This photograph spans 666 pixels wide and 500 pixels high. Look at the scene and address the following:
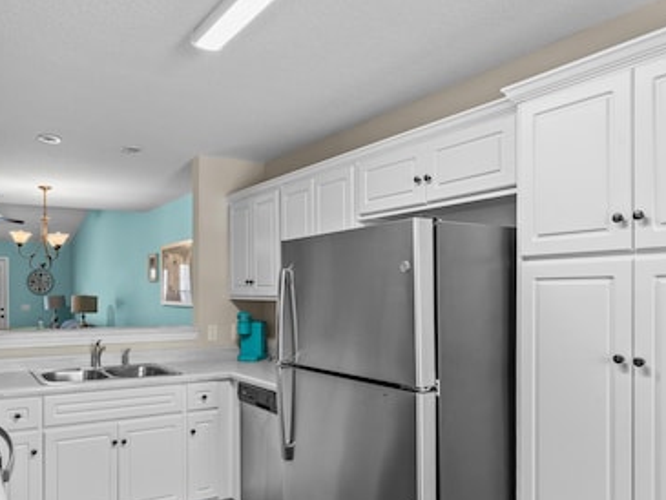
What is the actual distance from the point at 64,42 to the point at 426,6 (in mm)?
1397

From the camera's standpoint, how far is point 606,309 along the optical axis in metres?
1.92

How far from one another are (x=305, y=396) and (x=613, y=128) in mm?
1477

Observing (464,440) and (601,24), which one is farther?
(601,24)

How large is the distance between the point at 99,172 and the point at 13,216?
4.05 metres

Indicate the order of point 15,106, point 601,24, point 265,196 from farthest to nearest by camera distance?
1. point 265,196
2. point 15,106
3. point 601,24

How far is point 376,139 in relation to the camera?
338cm

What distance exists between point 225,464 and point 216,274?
4.56 ft

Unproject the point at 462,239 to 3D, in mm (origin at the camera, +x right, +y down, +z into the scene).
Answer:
(438, -29, 2068)

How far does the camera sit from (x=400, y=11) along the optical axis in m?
2.13

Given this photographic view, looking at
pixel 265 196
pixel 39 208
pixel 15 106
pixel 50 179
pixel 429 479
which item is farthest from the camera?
pixel 39 208

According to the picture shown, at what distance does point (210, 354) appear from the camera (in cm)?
393

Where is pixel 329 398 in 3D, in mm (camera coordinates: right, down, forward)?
(-25, 608, 2252)

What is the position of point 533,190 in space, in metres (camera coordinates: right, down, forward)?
(0.69, -0.20, 2.14)

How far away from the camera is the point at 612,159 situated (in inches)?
76.5

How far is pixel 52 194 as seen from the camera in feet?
18.1

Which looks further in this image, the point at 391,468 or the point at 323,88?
the point at 323,88

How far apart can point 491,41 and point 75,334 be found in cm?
286

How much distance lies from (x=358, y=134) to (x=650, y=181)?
1916mm

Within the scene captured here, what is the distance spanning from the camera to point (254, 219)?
12.5 feet

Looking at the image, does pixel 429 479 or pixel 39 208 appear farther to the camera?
pixel 39 208

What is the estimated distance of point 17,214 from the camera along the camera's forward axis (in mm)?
7560

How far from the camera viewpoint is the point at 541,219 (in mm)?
2112
